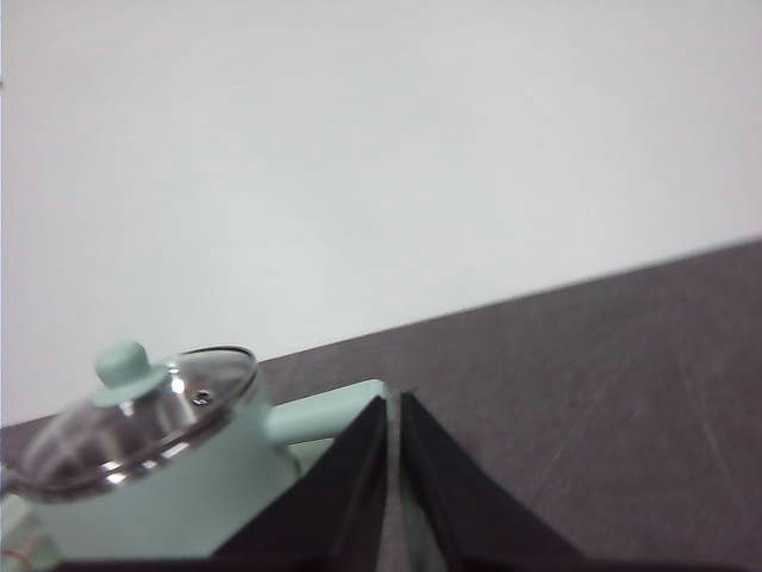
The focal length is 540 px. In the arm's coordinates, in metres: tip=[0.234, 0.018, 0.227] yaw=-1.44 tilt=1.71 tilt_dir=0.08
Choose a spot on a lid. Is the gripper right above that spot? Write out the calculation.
Lid: at (155, 411)
Going straight down, the gripper lands: below the image
Offset right in the image: about -0.168 m
Offset up in the image: about 0.194 m
Image right, in the arm's axes = (cos(yaw), sin(yaw)) = (cos(-1.44), sin(-1.44)) = (0.130, -0.991)
Image up, in the arm's axes = (-sin(yaw), cos(yaw)) = (0.991, 0.130)
Move = offset right * image right + offset up * image up = -0.168 * (0.130, -0.991) + 0.194 * (0.991, 0.130) = (0.170, 0.192) m
Target = tip + move = (0.234, 0.018) + (0.170, 0.192) = (0.404, 0.210) m
Distance to move = sqrt(0.170^2 + 0.192^2) = 0.256 m
Lined up (within 0.02 m)? 0.256 >= 0.02, so no
